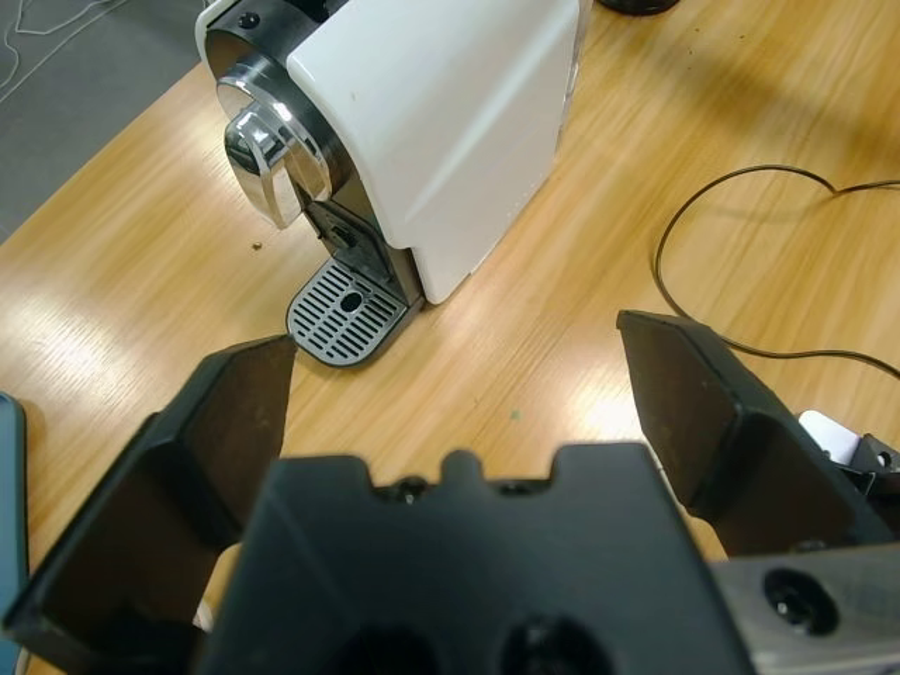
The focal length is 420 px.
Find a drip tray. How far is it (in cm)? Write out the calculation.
Location: (342, 317)
Edge pixels: (313, 355), (368, 282)
Span in pixels = sqrt((368 - 313)**2 + (355 - 282)**2) = 91 px
Actual span ~ 7.3 cm
Depth = focal length * actual span / span in pixels = 420 * 7.3 / 91 = 33.7 cm
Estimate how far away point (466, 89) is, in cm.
21.5
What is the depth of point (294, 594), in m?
0.04
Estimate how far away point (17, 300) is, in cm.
38.8
